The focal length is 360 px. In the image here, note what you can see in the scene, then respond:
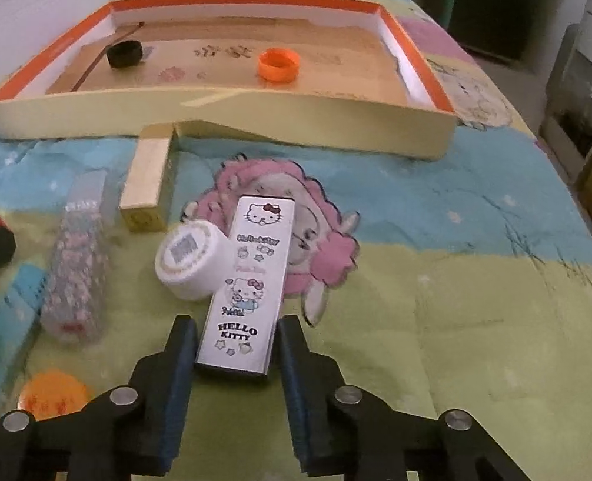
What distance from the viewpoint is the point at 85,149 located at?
182 millimetres

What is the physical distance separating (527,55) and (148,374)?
2558mm

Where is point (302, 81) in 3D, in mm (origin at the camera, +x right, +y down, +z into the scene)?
(7, -112, 241)

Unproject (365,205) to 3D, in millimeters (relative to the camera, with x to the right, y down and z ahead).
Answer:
(34, -17, 173)

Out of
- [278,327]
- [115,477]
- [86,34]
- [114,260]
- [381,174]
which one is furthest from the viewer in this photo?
[86,34]

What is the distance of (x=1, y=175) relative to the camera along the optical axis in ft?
0.54

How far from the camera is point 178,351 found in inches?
3.72

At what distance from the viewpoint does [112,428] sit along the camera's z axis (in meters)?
0.06

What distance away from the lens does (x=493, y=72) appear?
1660mm

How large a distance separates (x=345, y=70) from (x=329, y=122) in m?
0.10

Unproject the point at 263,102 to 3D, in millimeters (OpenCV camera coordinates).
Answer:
(-15, -70, 175)

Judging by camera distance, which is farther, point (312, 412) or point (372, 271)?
point (372, 271)

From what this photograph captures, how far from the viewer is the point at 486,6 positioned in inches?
60.49

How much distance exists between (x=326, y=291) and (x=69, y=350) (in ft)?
0.34

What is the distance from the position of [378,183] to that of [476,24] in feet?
7.04

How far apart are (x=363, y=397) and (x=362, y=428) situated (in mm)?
11

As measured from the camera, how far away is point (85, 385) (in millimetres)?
105

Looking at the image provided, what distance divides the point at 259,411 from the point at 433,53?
1.187ft

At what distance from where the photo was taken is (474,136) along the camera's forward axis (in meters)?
0.23

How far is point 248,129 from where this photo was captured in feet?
0.62

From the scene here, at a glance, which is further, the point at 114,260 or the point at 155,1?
the point at 155,1

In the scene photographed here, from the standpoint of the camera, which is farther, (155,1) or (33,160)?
(155,1)

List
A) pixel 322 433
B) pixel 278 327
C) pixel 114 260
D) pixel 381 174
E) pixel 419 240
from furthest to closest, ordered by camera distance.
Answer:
pixel 381 174 > pixel 419 240 > pixel 114 260 > pixel 278 327 > pixel 322 433
